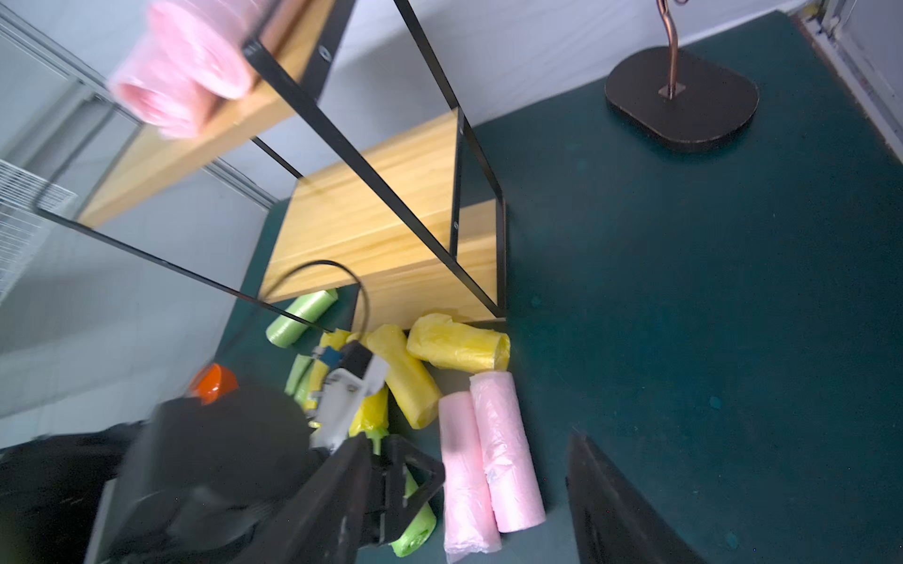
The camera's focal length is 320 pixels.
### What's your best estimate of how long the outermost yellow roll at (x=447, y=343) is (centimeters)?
13.7 cm.

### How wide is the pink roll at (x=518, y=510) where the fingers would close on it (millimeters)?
50 mm.

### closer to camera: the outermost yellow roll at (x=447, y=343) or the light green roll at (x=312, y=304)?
The outermost yellow roll.

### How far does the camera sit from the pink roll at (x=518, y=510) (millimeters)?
310 mm.

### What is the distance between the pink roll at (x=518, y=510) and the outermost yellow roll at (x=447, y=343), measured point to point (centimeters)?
18.2 cm.

